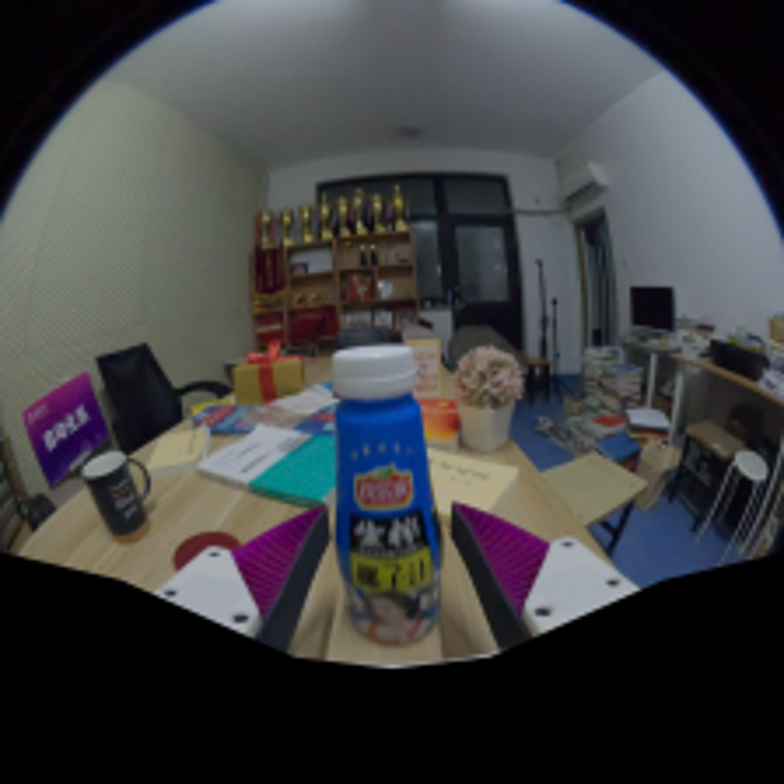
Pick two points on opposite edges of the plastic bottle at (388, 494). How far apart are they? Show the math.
Actual size ≈ 4.7 cm
Edge pixels: (336, 496), (430, 494)
Apparent size = sqrt((430 - 336)^2 + (496 - 494)^2) = 94 px
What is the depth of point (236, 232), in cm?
248.0
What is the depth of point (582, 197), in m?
2.446
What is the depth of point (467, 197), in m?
3.049
